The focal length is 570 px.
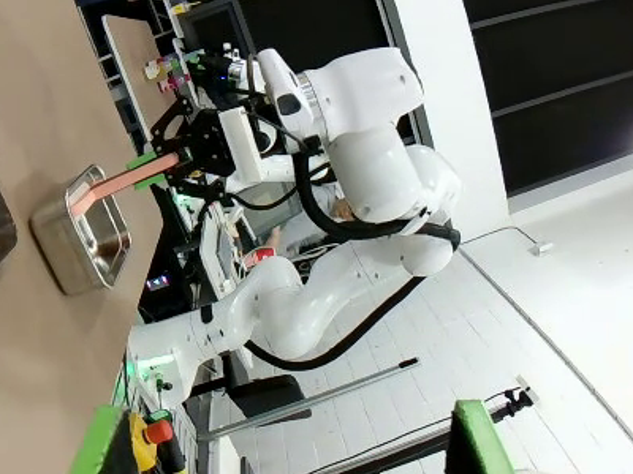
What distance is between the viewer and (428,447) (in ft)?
2.893

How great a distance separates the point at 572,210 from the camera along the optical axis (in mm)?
5143

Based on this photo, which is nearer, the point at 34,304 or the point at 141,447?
the point at 34,304

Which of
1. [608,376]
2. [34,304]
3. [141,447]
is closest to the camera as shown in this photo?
[34,304]

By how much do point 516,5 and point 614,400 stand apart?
12.204ft

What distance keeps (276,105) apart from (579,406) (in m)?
3.091

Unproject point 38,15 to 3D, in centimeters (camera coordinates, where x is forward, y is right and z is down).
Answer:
(81.2, -44.5, -36.6)

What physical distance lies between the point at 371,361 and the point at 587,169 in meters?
3.306

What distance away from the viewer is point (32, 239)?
1.884 feet

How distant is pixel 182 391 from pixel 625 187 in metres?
5.282

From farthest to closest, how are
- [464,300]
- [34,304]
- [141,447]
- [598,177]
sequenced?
[598,177] → [464,300] → [141,447] → [34,304]

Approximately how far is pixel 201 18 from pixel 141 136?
10.254ft

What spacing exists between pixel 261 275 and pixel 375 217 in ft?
1.773

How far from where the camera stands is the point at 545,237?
4.902m

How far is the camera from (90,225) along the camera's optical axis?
2.459 ft

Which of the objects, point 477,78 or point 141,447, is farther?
point 477,78

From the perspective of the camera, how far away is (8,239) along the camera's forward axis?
47.3cm

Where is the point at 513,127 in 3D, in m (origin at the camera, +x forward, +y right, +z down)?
(5.346, 1.929, -1.077)

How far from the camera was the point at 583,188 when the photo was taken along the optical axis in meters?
5.459

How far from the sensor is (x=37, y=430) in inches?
17.59

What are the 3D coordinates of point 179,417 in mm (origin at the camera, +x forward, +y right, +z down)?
(1303, -325, 433)

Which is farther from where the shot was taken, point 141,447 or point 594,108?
point 594,108

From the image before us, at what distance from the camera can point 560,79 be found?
526.3 centimetres
